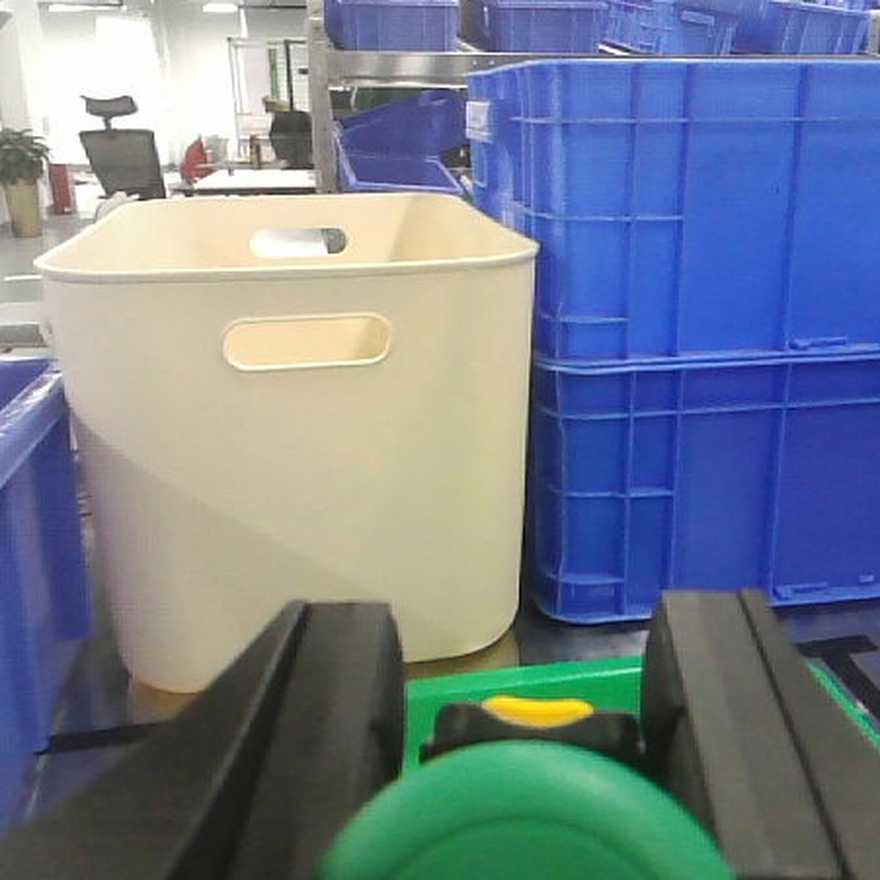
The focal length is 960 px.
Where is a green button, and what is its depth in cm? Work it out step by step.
Position in the image: (525, 851)
Edge pixels: (340, 834), (703, 834)
Apparent size = 703 - 340 = 363 px
Actual size ~ 2.8 cm
Distance = focal length * actual size / apparent size = 960 * 2.8 / 363 = 7.4 cm
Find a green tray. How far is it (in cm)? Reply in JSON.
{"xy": [598, 685], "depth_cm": 47.2}
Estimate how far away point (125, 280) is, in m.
0.43
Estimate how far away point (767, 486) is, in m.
0.57
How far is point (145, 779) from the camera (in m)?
0.08
